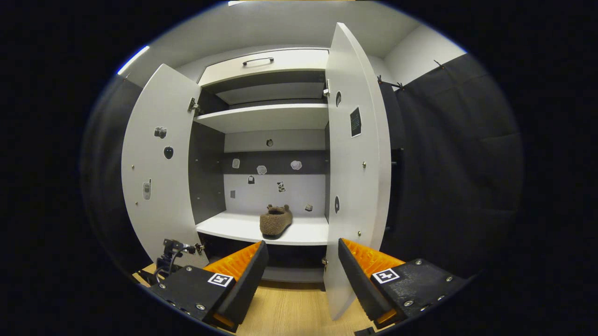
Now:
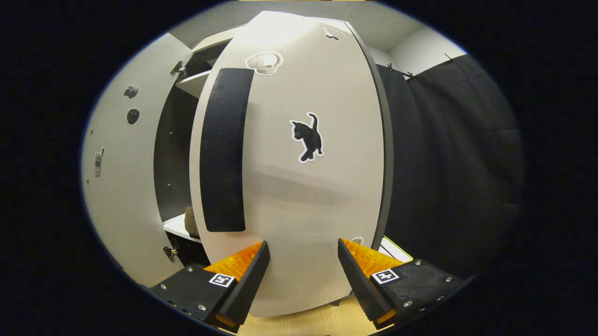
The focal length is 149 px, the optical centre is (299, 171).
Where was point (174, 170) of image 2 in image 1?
[201, 187]
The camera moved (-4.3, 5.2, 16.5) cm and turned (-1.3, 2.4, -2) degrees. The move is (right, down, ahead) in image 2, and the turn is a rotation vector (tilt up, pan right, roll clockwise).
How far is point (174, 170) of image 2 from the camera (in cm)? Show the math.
Match in image 1: (201, 187)
Lens distortion: too large to triangulate
Depth by eye ~ 35.6 cm
